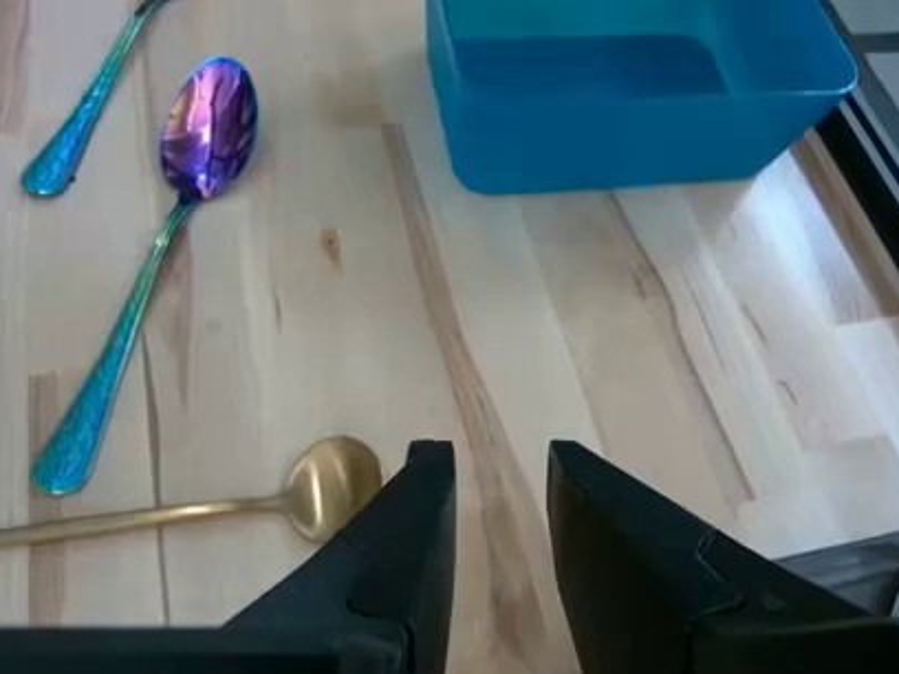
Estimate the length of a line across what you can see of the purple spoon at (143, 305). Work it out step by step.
True span: about 19.6 cm
Edge pixels: (73, 492), (237, 62)
Apparent span = sqrt((237 - 73)^2 + (492 - 62)^2) = 460 px
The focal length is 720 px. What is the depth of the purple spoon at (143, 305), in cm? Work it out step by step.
Depth = focal length * true span / apparent span = 720 * 19.6 / 460 = 30.7 cm
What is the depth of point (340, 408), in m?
0.29
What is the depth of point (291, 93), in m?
0.36
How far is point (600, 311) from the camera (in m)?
0.33
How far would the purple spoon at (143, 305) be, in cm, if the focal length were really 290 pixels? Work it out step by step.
Depth = focal length * true span / apparent span = 290 * 19.6 / 460 = 12.4 cm
